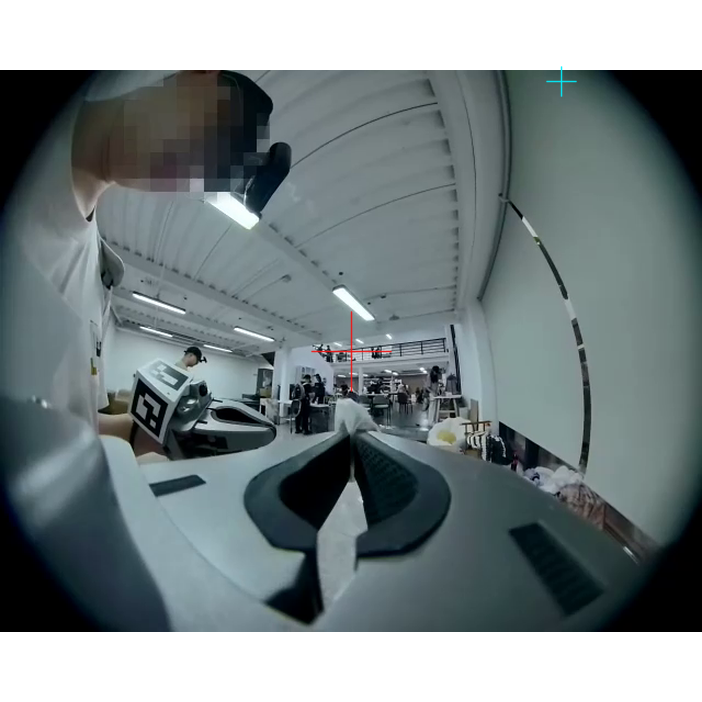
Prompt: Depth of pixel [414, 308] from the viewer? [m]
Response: About 3.32 meters.

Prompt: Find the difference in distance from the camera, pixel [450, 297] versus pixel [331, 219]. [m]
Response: Looks like 1.39 meters.

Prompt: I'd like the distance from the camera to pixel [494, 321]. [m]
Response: It's about 1.75 meters away.

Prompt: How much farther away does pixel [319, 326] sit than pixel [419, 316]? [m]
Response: 0.57 meters farther.

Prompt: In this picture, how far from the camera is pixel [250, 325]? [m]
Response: Approximately 4.05 meters.

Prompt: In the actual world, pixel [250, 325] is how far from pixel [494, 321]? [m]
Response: Close to 5.16 meters.

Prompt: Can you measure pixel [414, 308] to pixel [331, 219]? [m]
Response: It comes to 2.45 meters.

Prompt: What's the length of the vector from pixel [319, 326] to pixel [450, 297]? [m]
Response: About 3.07 meters, straight-line.

